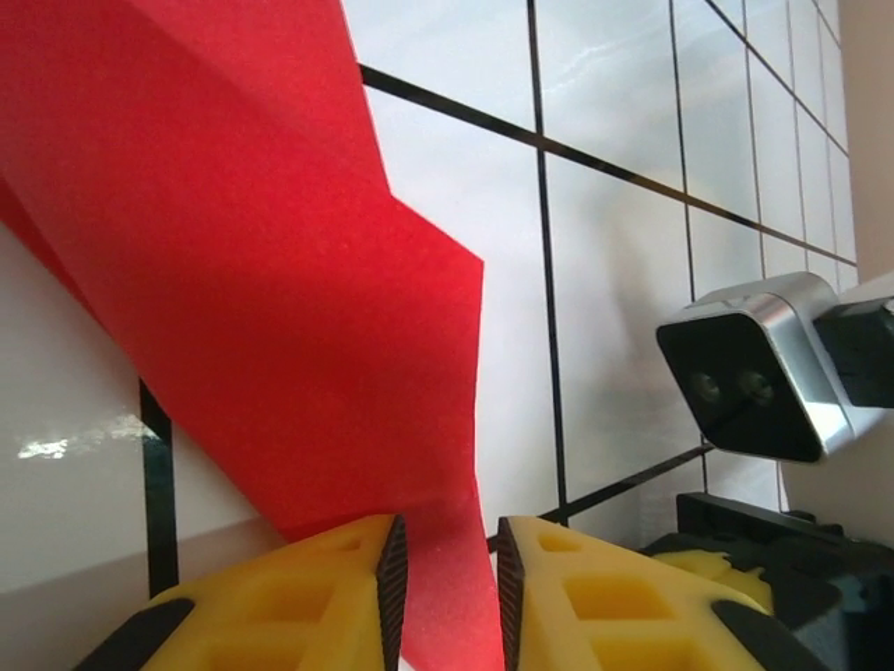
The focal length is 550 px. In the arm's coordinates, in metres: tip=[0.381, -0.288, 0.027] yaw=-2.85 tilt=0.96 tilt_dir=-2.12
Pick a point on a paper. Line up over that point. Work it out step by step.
Paper: pixel (252, 238)
Spot straight below the gripper: (421, 533)
Offset right in the picture ≈ -0.034 m
Offset up in the picture ≈ 0.046 m
Picture right, in the arm's axes = (cos(yaw), sin(yaw)) = (cos(-2.85), sin(-2.85)) = (-0.958, -0.287)
Picture up, in the arm's axes = (-sin(yaw), cos(yaw)) = (0.287, -0.958)
Move = offset right × picture right + offset up × picture up = -0.034 × (-0.958, -0.287) + 0.046 × (0.287, -0.958) = (0.046, -0.034) m
New position = tip + move = (0.381, -0.288) + (0.046, -0.034) = (0.427, -0.322) m
Length of the move = √(0.046² + (-0.034)²) = 0.057 m
Lined up before the move (within 0.02 m)? 0.057 ≥ 0.02, so no
